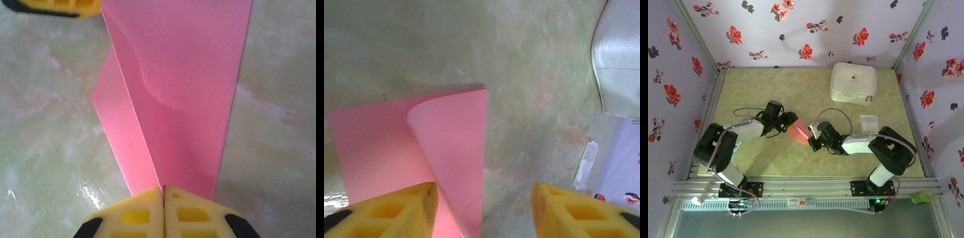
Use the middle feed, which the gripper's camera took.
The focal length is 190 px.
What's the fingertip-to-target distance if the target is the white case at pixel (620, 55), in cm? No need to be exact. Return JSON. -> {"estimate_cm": 28}
